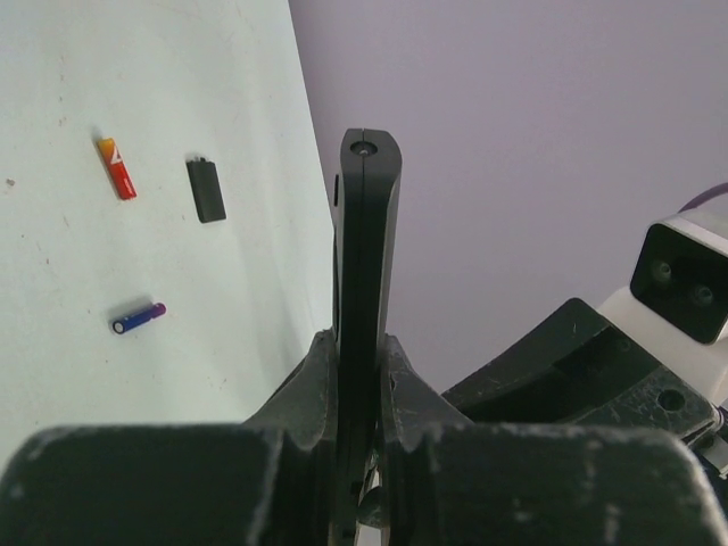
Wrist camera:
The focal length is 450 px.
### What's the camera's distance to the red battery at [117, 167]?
approx. 310 mm

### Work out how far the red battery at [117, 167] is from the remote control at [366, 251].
approx. 292 mm

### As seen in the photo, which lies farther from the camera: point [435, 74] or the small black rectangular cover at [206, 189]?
point [435, 74]

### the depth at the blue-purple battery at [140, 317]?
approx. 315 mm

